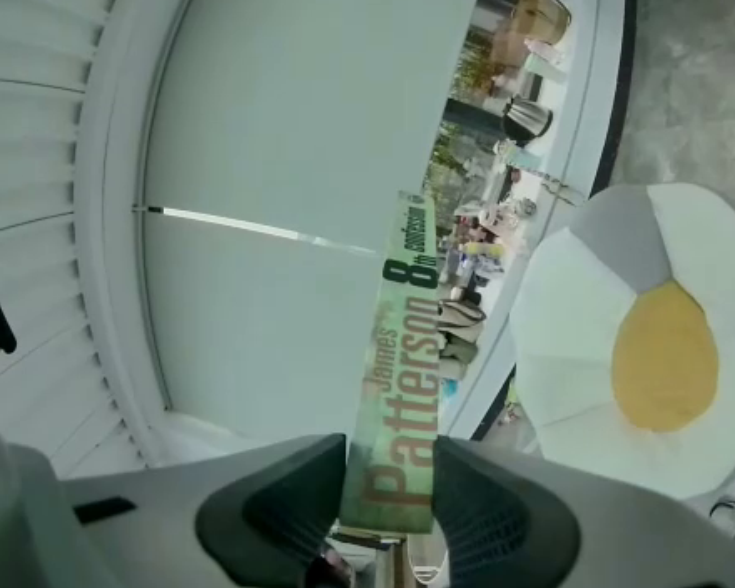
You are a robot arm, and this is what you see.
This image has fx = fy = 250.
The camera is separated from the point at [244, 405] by one hundred eighty-two centimetres.
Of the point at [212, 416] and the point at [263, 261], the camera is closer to the point at [263, 261].
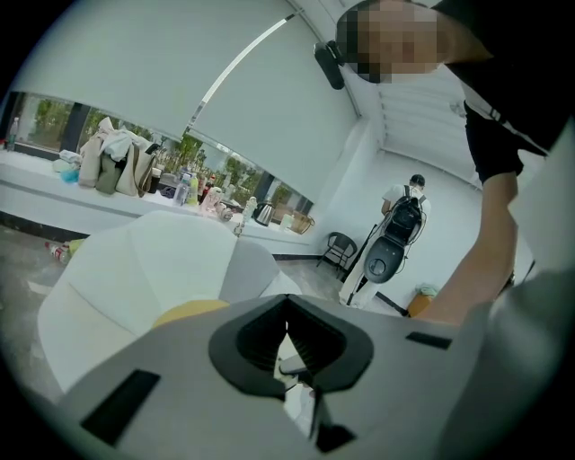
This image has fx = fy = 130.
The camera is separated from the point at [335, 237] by two hundred forty-two centimetres.
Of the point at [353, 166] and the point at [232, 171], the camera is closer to the point at [232, 171].
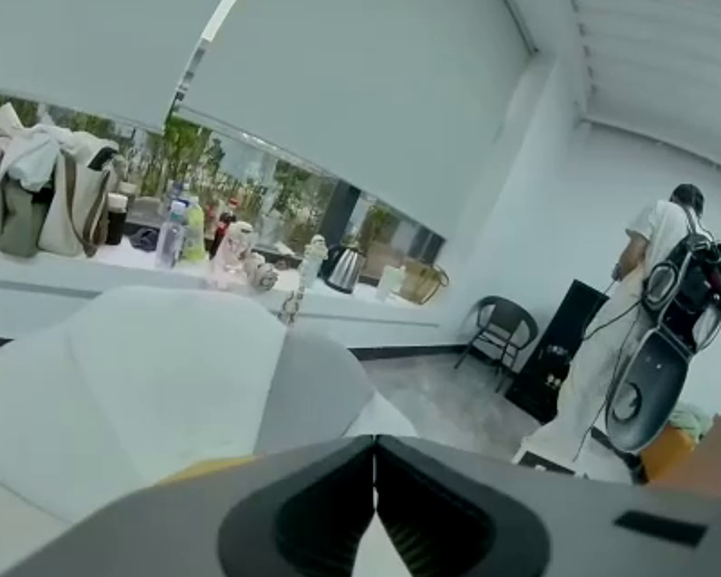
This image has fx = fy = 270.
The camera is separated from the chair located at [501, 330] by two hundred twenty centimetres.
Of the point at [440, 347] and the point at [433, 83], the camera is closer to the point at [433, 83].
